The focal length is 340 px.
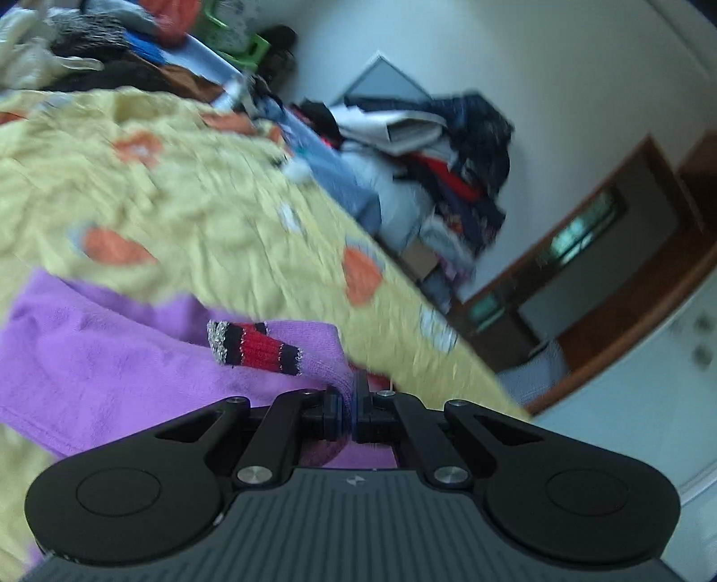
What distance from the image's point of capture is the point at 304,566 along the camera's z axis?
37 millimetres

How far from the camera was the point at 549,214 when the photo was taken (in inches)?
77.05

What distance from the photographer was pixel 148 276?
284 mm

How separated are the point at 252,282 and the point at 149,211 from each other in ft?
0.508

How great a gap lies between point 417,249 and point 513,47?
1616 millimetres

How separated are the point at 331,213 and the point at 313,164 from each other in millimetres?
207

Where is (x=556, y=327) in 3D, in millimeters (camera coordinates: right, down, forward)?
(2442, 347, 3484)

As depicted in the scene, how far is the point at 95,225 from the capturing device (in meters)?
0.263

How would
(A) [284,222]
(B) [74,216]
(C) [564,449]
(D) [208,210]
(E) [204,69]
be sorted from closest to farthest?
(C) [564,449] → (B) [74,216] → (D) [208,210] → (A) [284,222] → (E) [204,69]

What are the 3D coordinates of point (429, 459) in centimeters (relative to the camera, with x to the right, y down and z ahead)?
(1.6, 3.5, 6.5)

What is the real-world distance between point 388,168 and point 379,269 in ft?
4.243

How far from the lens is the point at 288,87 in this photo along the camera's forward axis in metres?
2.277

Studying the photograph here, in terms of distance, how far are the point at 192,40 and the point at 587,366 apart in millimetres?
2114

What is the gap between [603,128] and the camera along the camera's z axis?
1.554 m

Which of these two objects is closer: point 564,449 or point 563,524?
point 563,524

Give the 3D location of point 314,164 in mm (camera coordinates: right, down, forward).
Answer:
(-98, -334, 775)

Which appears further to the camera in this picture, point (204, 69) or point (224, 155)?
point (204, 69)

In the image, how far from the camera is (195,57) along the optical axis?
854 mm

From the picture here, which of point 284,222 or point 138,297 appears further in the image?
point 284,222

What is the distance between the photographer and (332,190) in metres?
0.812

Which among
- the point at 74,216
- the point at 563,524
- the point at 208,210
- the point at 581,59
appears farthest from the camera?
the point at 581,59

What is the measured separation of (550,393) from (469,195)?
44.33 inches

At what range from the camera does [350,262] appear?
0.581 meters
